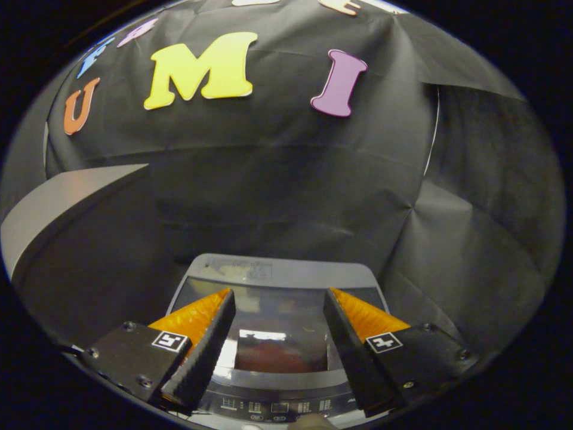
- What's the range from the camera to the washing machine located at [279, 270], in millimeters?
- Depth: 340 millimeters.
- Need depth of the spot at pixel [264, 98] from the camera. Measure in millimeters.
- Roughly 468 millimeters from the viewpoint.
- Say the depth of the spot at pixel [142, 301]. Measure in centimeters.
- 21.1 centimeters from the camera.
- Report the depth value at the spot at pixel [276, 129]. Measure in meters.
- Its depth is about 0.549 meters.
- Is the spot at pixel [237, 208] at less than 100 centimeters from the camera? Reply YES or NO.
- YES
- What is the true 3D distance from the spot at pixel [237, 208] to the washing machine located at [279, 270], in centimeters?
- They're about 44.4 centimeters apart.
